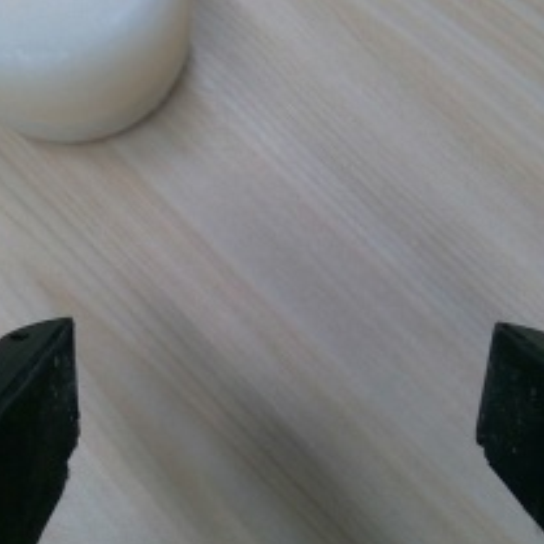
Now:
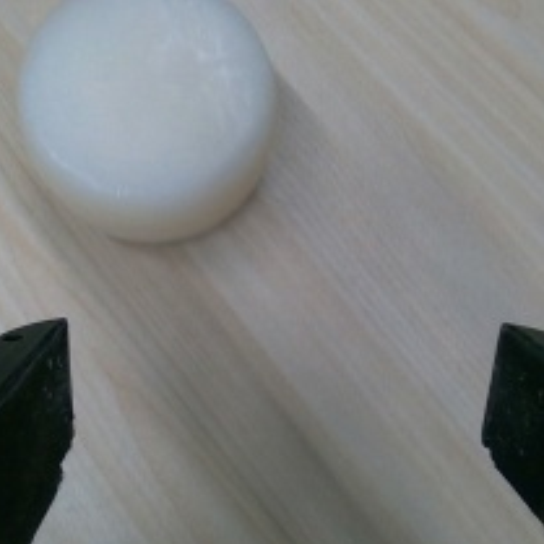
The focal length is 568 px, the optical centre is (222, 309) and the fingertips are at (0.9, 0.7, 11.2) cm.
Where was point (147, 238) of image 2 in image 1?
[67, 134]
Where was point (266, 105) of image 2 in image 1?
out of view
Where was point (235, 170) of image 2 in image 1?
[144, 26]
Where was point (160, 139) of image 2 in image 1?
out of view
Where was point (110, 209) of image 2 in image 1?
[14, 83]
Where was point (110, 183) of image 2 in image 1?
[4, 47]
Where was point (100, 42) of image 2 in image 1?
out of view
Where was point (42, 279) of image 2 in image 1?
out of view
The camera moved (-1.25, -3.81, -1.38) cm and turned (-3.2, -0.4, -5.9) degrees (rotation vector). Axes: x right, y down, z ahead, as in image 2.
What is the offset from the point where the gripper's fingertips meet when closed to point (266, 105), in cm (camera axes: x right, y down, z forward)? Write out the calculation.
Match in image 1: out of view, so can't triangulate
Depth ≈ 13.9 cm
Right of the camera = (x − centre x) × depth ÷ focal length = (266 − 222) × 13.9 ÷ 568 = 1.1 cm
Down from the camera = (y − centre y) × depth ÷ focal length = (105 − 309) × 13.9 ÷ 568 = -5.0 cm
From the fingertips = (right, down, depth) − fingertips = (1.1, -5.0, 13.9) − (0.9, 0.7, 11.2) = (0.2, -5.7, 2.7) cm
Would closing now pinch that exact spot? no
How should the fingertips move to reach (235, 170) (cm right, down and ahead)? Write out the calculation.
Match in image 1: (144, 26)
Lens distortion: small
Without the rotation = (144, 26) rotated by (3.2, 0.4, 5.9) degrees = (178, -21)
Disparity in y = -21 − 170 = -191 px
Pixels from centre = -21 − 309 = -330 px
Depth = (focal length × move down − pixels from centre × move ahead) ÷ disparity = (568 × (-3.81) − (-330) × (-1.38)) ÷ (-191) = (-2164.08 − 455.4) ÷ (-191) = -2619.48 ÷ (-191) = 13.7 cm
Right of the camera = (x − centre x) × depth ÷ focal length = (235 − 222) × 13.7 ÷ 568 = 0.3 cm
Down from the camera = (y − centre y) × depth ÷ focal length = (170 − 309) × 13.7 ÷ 568 = -3.4 cm
From the fingertips = (right, down, depth) − fingertips = (0.3, -3.4, 13.7) − (0.9, 0.7, 11.2) = (-0.6, -4.1, 2.5) cm
Would closing now pinch that exact spot? no
